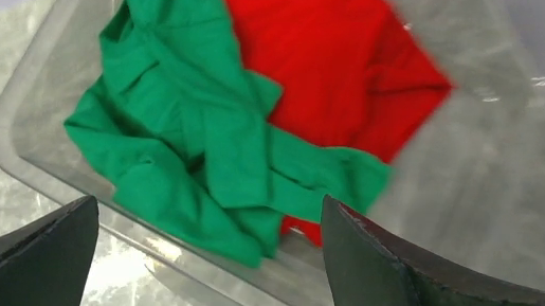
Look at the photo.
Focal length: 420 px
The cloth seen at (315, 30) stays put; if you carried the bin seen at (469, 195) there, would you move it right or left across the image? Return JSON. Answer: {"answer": "left"}
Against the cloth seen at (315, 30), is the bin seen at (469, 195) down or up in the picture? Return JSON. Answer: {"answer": "down"}
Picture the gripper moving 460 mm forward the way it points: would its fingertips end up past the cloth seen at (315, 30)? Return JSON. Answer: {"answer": true}
